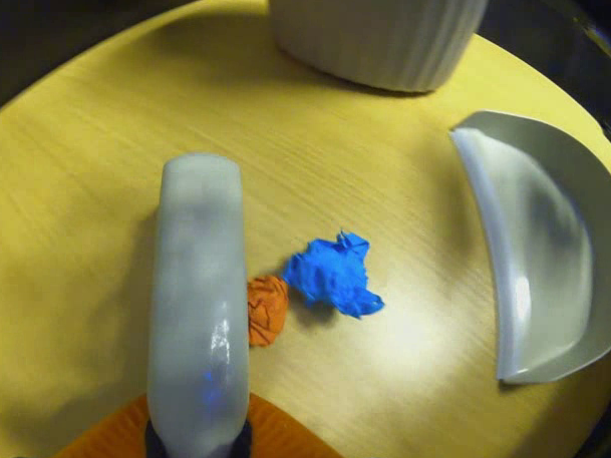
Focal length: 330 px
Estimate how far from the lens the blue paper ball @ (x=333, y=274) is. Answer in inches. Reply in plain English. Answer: The camera is separated from the blue paper ball @ (x=333, y=274) by 5.9 in.
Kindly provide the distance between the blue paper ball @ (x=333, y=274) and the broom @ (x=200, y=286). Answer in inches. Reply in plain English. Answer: The actual distance between the blue paper ball @ (x=333, y=274) and the broom @ (x=200, y=286) is close to 2.6 in.
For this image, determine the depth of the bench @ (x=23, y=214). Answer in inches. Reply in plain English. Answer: From where the picture was taken, the bench @ (x=23, y=214) is about 6.0 in away.
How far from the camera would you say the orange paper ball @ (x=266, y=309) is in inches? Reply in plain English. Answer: The orange paper ball @ (x=266, y=309) sits 5.6 in from the camera.
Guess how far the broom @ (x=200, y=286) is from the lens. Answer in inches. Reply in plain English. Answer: Along the camera's viewing axis, the broom @ (x=200, y=286) is 4.3 in out.
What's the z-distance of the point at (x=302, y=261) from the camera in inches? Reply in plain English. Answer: The distance between the lens and the point at (x=302, y=261) is 6.0 in.
